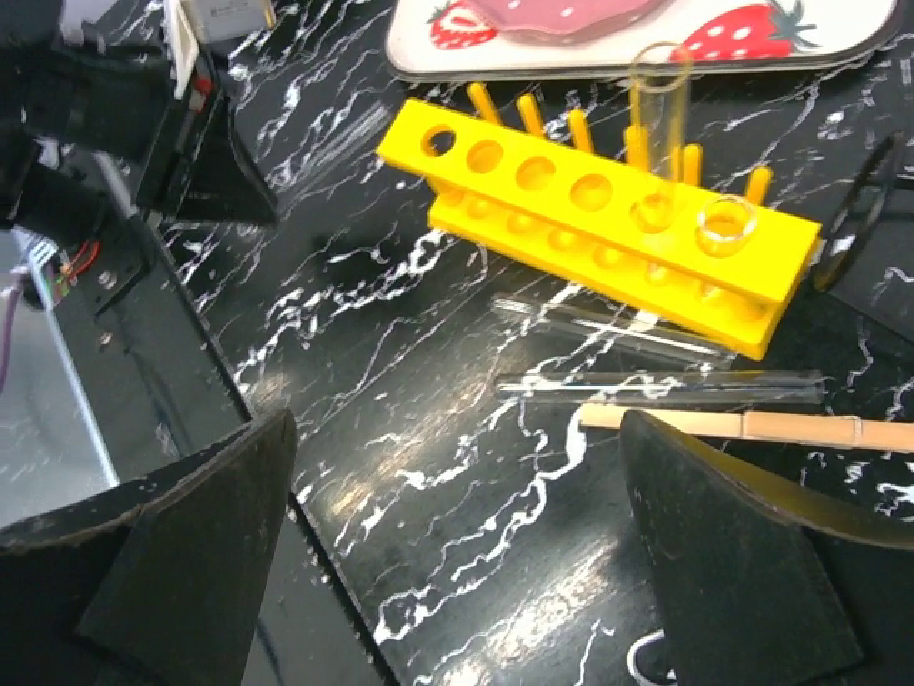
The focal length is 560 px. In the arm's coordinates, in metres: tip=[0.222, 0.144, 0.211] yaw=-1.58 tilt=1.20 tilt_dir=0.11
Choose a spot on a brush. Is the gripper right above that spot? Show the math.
Brush: pixel (743, 426)
Spot straight below the gripper: (566, 481)
Offset right in the picture ≈ 0.098 m
Offset up in the picture ≈ 0.023 m
Picture right, in the arm's axes = (cos(yaw), sin(yaw)) = (cos(-1.58), sin(-1.58)) = (-0.009, -1.000)
Picture up, in the arm's axes = (-sin(yaw), cos(yaw)) = (1.000, -0.009)
Move = offset right × picture right + offset up × picture up = 0.098 × (-0.009, -1.000) + 0.023 × (1.000, -0.009) = (0.022, -0.098) m
New position = tip + move = (0.222, 0.144) + (0.022, -0.098) = (0.244, 0.046) m
Length of the move = √(0.022² + (-0.098)²) = 0.100 m
Lined up (within 0.02 m)? 0.100 ≥ 0.02, so no
